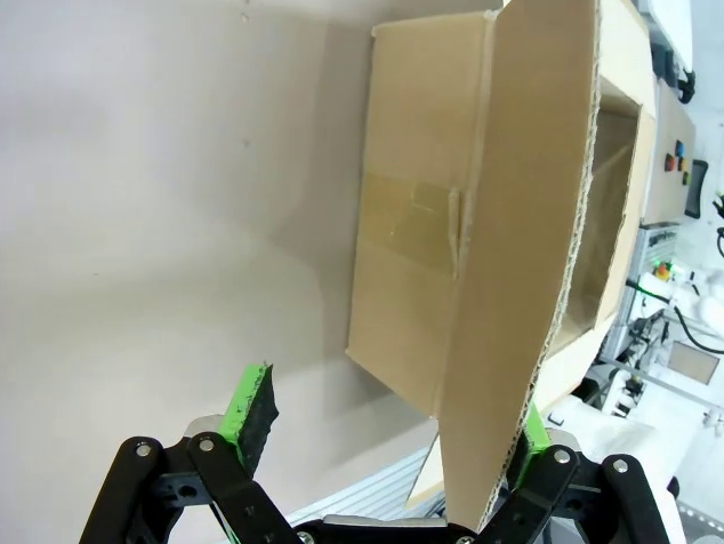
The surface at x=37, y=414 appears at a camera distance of 7.5 inches.
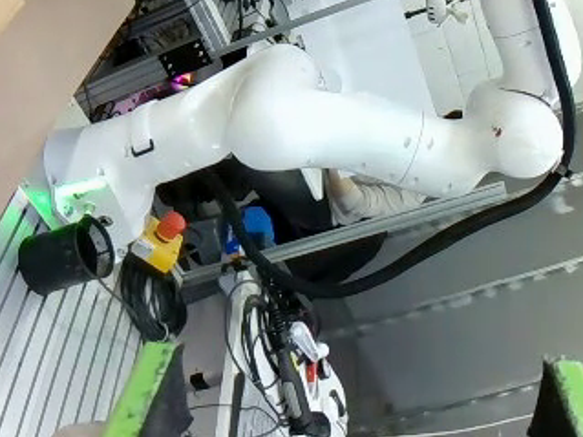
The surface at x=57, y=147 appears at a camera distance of 35.9 inches.
